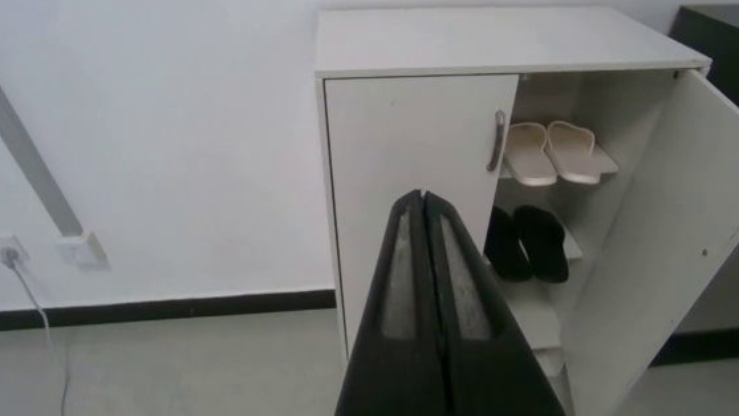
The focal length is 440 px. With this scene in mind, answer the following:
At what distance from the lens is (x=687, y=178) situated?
0.571 m

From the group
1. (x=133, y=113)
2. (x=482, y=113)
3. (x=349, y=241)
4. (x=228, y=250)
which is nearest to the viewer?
(x=482, y=113)

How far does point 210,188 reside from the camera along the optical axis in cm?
93.1

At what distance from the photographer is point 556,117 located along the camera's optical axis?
88.2 cm

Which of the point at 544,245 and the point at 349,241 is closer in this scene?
the point at 349,241

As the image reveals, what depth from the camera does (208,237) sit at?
1013mm

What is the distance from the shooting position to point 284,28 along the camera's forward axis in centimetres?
75.1

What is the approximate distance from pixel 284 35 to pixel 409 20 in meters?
0.221

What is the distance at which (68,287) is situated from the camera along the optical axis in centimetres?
107.5

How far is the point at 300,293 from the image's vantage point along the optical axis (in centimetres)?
113.8

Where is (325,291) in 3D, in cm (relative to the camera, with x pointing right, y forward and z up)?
(-11.4, 113.5, -22.0)

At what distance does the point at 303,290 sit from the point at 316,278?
5.6 cm

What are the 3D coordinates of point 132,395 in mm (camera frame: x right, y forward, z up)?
(-551, 1009, -436)

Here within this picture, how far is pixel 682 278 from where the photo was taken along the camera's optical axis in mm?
588

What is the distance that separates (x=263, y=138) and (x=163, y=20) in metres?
0.253

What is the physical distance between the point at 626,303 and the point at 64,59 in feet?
3.404

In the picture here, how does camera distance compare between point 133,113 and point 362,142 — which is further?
point 133,113
